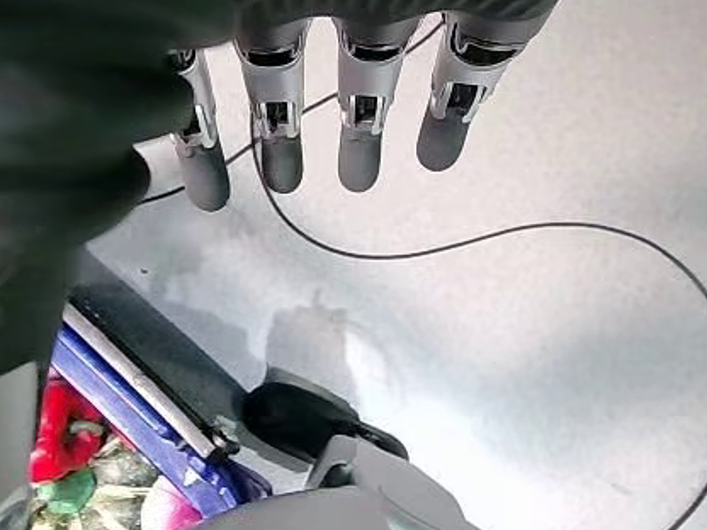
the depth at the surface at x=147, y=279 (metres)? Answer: about 0.650 metres
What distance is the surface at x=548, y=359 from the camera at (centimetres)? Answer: about 64.9 centimetres
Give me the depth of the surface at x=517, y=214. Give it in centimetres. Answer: about 68.2 centimetres
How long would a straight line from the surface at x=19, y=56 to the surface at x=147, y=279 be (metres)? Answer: about 0.647 metres
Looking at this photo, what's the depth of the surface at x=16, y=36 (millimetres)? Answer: about 44 millimetres
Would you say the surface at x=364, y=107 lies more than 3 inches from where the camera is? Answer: yes
